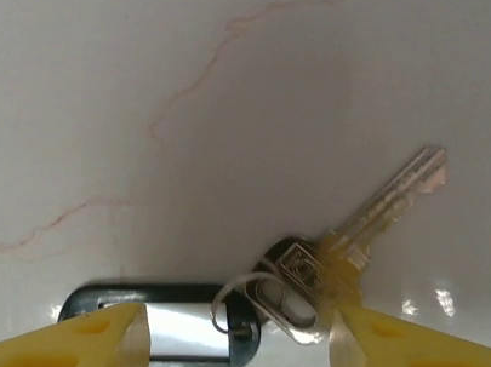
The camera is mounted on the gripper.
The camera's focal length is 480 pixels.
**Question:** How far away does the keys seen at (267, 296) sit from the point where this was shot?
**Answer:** It's 4.2 inches away.

